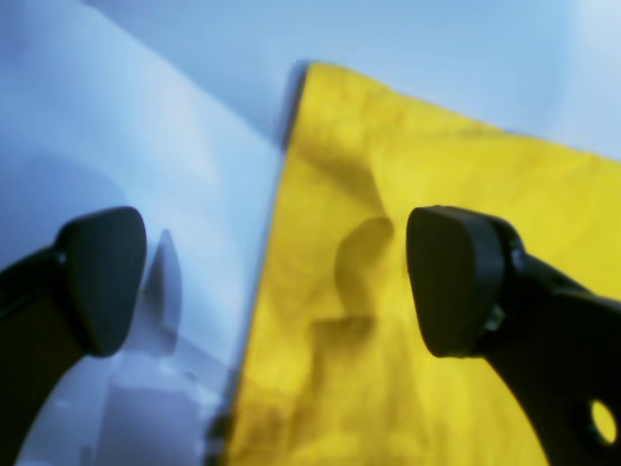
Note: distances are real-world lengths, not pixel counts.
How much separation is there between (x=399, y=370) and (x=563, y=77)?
0.149m

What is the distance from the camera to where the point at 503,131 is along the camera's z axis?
6.38 inches

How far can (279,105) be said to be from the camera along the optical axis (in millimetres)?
156

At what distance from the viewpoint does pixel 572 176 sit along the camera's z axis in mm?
162

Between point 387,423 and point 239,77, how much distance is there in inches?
6.31

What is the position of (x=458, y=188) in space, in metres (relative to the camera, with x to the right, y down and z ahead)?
(0.064, -0.019, 0.159)

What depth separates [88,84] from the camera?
15.1cm

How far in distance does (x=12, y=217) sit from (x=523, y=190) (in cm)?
22.3

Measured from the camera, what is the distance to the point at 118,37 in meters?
0.154

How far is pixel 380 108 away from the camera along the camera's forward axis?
6.26 inches

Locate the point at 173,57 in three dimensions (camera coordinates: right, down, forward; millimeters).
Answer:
(-62, -80, 155)

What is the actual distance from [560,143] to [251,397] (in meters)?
0.173

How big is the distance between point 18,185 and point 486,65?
0.705 ft

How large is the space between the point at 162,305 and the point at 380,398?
0.320 feet

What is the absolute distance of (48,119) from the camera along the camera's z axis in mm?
148

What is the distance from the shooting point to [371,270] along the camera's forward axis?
150 mm

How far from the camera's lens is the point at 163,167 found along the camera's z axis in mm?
150

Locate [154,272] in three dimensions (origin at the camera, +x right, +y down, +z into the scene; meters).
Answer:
(-0.067, 0.017, 0.144)
